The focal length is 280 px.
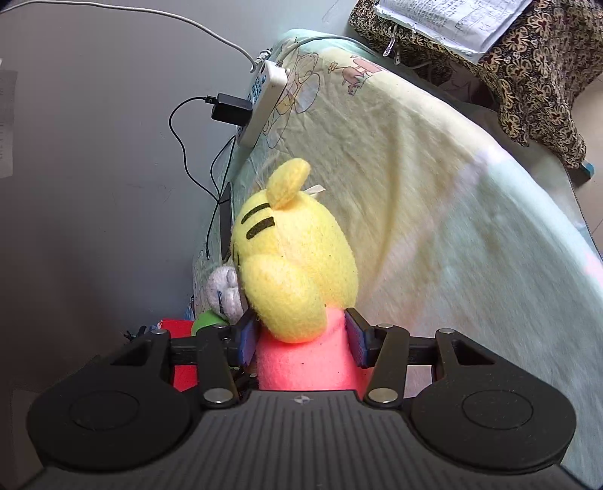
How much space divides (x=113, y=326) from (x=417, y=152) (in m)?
1.339

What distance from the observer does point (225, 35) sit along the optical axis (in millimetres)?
455

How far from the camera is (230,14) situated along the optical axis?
42.3 centimetres

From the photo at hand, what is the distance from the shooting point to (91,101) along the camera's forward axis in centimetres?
45.4

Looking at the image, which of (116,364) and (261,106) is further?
(261,106)

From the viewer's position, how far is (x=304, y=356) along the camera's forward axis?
111 millimetres

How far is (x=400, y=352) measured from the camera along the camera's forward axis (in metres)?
0.074

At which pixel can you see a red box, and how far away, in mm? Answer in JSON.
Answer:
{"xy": [181, 328], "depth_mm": 419}

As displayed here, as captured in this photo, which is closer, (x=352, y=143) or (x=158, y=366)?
(x=158, y=366)

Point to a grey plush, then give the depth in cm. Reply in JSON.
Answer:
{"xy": [222, 290], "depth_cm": 35.1}

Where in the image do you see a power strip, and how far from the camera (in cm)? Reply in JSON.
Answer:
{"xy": [264, 106], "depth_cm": 42.2}

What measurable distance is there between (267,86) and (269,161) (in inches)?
4.94

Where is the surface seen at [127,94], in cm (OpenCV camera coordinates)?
(-39.4, -33.4, 47.0)

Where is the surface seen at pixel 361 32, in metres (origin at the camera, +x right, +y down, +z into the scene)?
(0.128, -0.467, 0.481)

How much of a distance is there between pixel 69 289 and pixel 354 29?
1248mm

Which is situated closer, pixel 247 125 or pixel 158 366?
pixel 158 366

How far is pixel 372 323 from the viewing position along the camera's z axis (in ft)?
0.654

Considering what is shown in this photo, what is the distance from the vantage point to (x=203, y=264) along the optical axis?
72.2 centimetres

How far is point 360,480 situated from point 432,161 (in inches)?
7.17

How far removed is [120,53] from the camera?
1.425 feet
